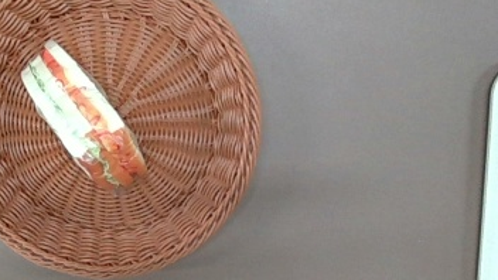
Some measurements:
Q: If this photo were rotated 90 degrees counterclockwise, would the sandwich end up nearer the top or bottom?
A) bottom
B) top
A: A) bottom
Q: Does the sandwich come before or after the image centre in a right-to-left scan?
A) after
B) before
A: A) after
